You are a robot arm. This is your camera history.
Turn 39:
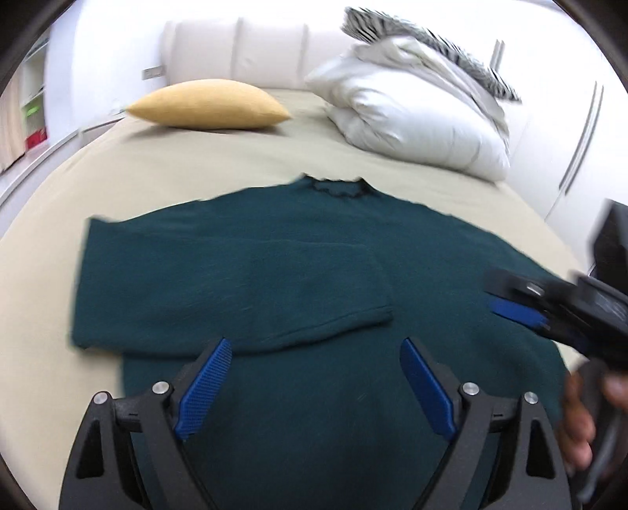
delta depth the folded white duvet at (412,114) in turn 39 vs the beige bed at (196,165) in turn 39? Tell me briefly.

Approximately 9.5 cm.

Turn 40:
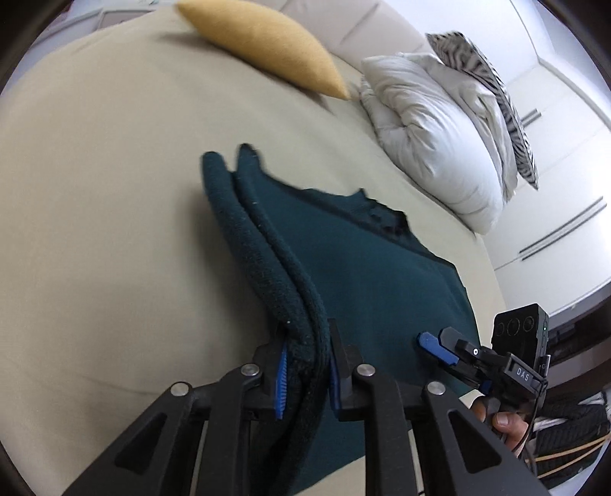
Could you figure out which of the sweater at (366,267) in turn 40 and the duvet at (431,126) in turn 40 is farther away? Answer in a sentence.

I think the duvet.

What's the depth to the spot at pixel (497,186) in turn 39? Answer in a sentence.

The camera is 69.6 cm from the spot at pixel (497,186) in turn 39.

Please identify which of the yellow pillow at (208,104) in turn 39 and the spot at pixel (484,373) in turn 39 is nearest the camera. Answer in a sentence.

It looks like the spot at pixel (484,373) in turn 39 is nearer.

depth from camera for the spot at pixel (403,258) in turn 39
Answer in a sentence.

The spot at pixel (403,258) in turn 39 sits about 25.7 cm away.

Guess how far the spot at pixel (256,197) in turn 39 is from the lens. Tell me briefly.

Somewhere near 29.0 cm.

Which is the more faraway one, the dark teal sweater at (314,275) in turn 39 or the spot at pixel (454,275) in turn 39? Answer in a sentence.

The spot at pixel (454,275) in turn 39 is further.

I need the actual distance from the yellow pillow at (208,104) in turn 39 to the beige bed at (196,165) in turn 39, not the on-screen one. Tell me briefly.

Roughly 24.2 cm.

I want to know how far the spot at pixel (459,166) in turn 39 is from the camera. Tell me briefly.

Maybe 55.7 cm.

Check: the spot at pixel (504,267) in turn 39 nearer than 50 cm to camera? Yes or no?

yes

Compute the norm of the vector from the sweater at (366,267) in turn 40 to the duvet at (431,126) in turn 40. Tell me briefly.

40.4 cm

